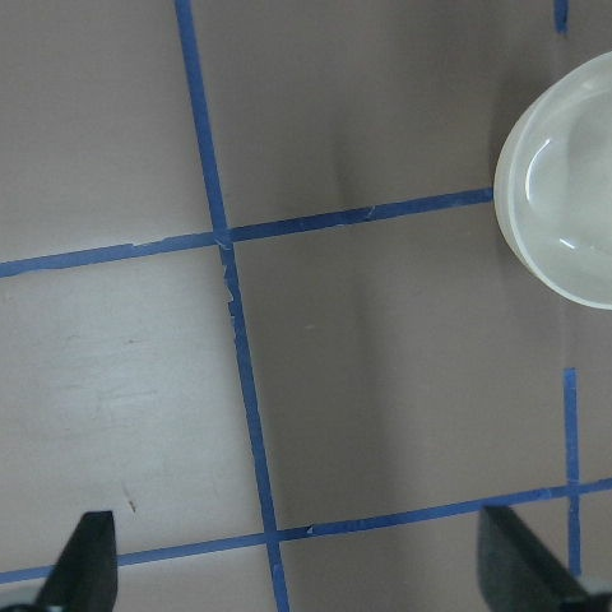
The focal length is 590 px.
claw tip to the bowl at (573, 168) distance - 36.3 cm.
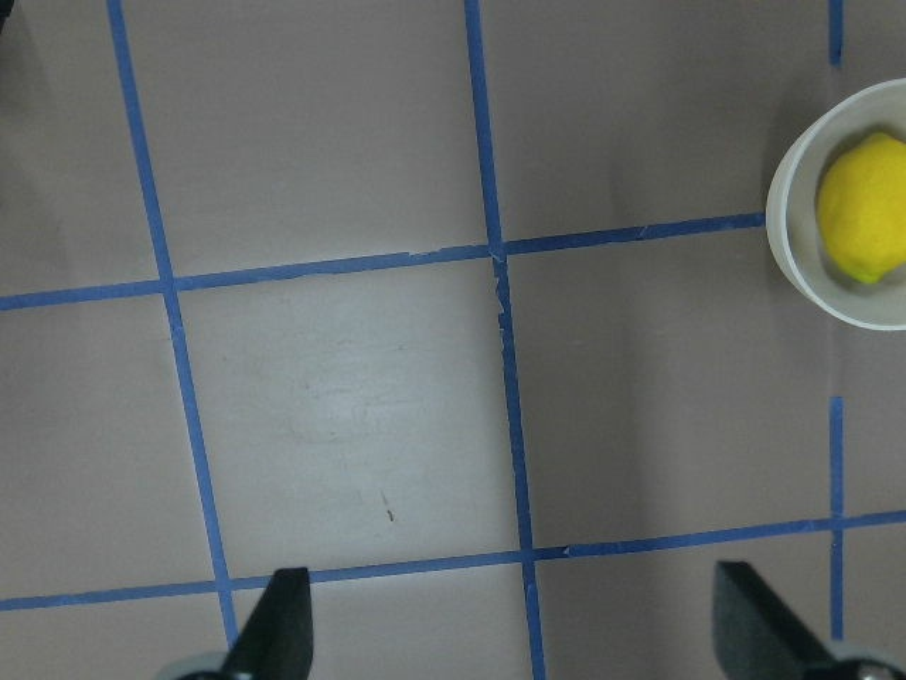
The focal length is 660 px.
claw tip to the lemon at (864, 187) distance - 39.8 cm.
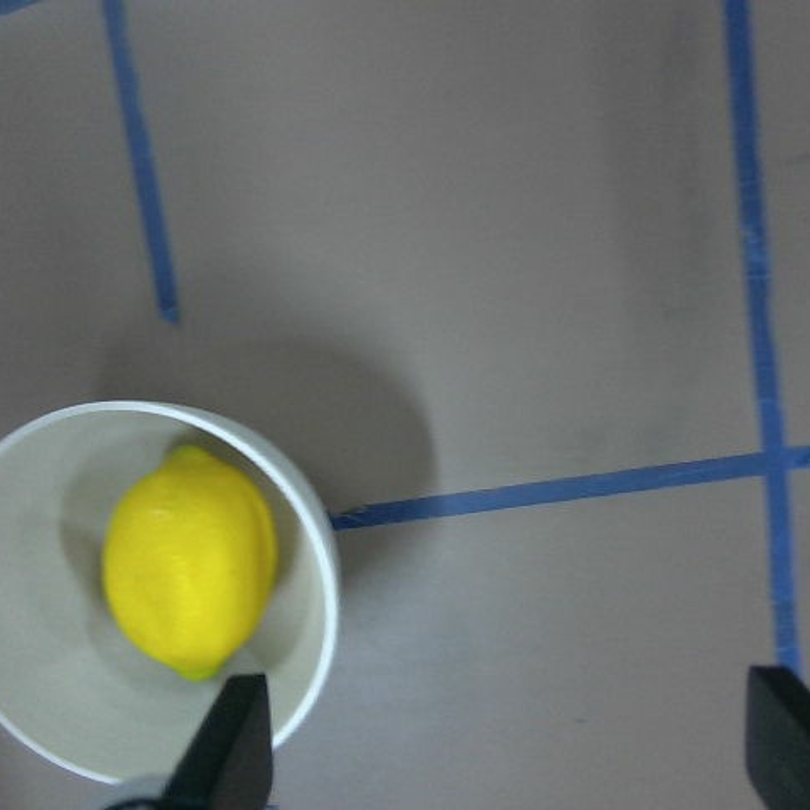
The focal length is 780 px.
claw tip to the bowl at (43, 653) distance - 26.6 cm.
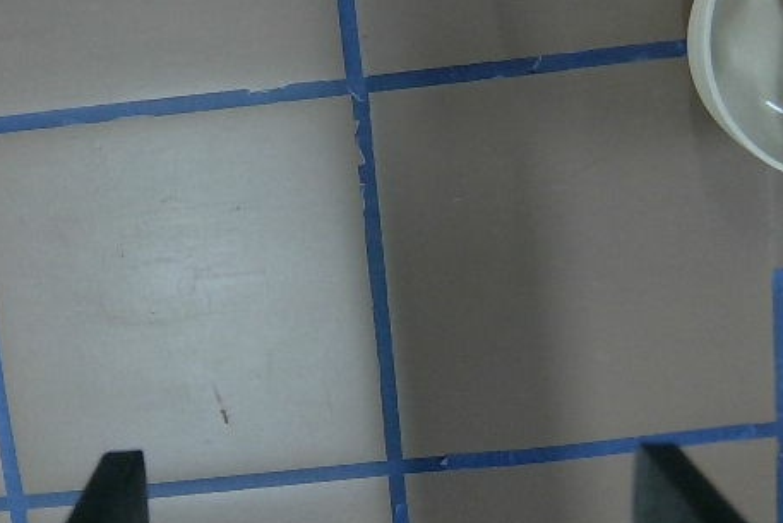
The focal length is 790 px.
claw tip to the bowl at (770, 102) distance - 39.6 cm.
